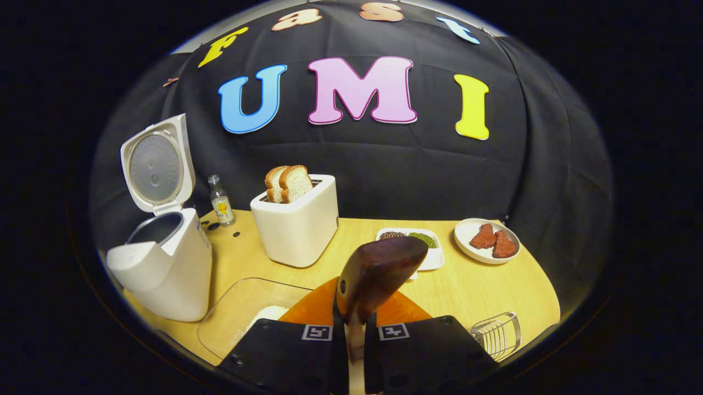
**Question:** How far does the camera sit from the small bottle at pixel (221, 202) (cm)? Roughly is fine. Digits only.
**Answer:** 45

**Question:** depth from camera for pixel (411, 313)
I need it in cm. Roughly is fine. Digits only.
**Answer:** 8

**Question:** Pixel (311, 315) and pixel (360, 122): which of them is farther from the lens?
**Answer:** pixel (360, 122)

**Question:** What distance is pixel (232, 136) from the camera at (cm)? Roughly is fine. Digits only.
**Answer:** 53

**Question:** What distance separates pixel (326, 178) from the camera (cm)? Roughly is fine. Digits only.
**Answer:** 43

